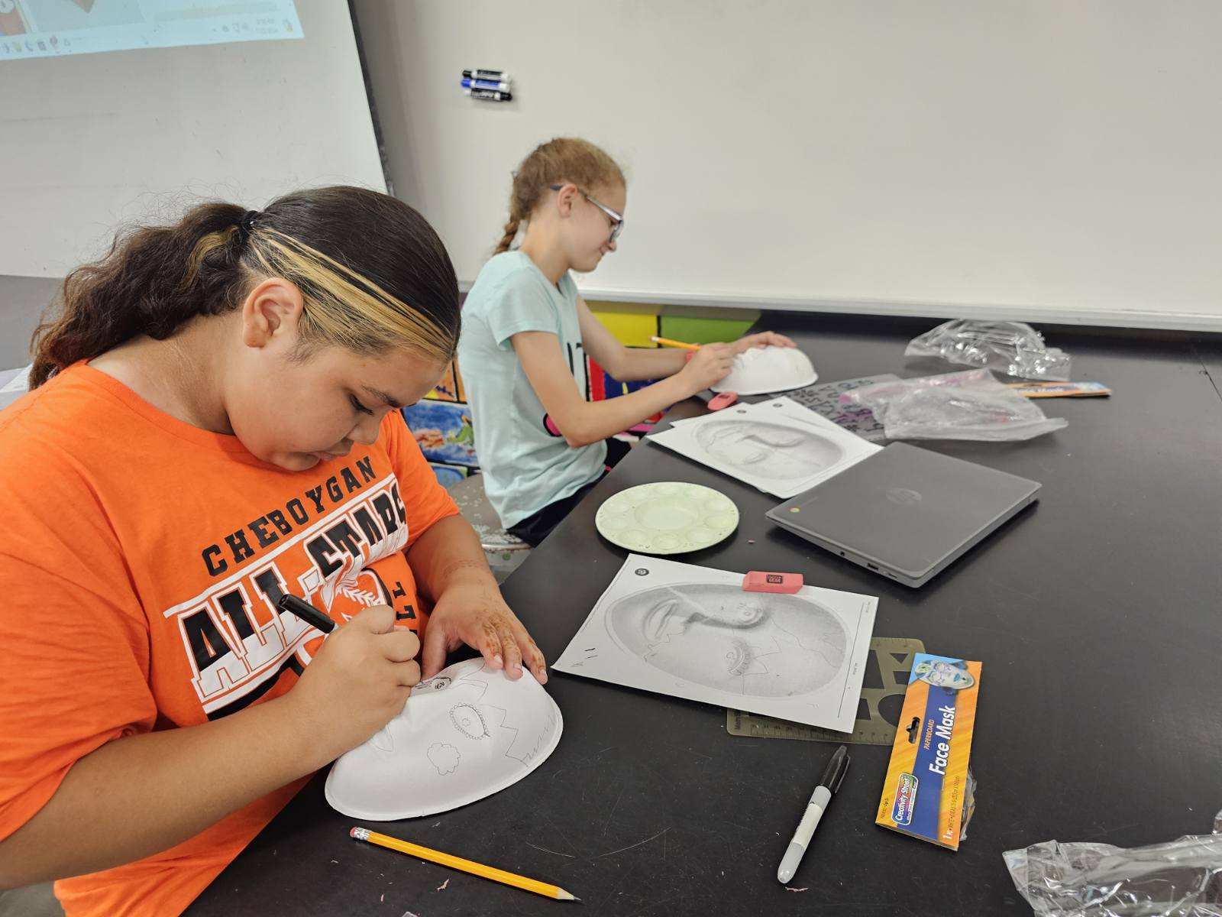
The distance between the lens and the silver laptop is 101.6 centimeters.
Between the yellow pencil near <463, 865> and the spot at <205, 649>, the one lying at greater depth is the spot at <205, 649>.
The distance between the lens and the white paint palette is 105.6 centimeters.
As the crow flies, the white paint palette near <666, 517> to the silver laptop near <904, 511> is 28.2 centimeters.
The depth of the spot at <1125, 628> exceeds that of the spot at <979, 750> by 12.8 centimeters.
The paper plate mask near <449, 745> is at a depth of 70.2 centimeters.
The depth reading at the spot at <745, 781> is 69.2 centimeters.
